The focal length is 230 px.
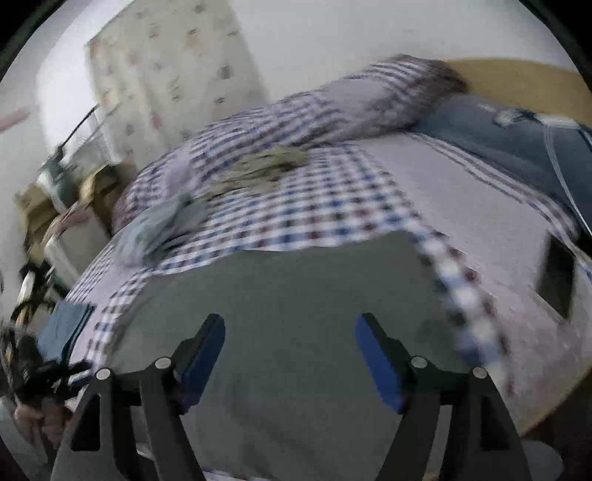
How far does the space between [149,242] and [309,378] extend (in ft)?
1.679

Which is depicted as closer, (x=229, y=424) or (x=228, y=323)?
(x=229, y=424)

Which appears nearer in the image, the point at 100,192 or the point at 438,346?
the point at 438,346

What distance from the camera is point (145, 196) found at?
0.940 meters

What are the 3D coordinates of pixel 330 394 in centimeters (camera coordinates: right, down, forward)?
(3.5, 12.7, 18.3)

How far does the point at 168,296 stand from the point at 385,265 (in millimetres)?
363

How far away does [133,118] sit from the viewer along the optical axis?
1.115m

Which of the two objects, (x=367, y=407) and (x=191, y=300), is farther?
(x=191, y=300)

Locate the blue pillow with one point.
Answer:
(510, 140)

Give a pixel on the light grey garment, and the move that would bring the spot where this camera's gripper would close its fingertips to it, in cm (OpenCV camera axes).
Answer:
(162,225), offset (-34.9, -12.1, 41.0)

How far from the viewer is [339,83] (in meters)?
0.827

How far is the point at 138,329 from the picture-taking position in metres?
0.326

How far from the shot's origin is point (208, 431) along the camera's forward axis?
7.07 inches

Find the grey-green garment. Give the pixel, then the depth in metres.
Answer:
[289, 281], 0.313 metres

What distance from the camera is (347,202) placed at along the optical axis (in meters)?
0.487

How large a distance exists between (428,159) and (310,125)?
468mm

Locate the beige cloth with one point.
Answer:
(258, 166)

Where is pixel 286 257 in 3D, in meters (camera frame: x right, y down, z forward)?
(-0.010, 0.000, 0.363)

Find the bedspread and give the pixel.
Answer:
[315,207]

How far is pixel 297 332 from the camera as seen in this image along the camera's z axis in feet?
0.801

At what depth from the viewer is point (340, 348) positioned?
0.216 m

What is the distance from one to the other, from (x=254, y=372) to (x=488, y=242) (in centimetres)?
37.1
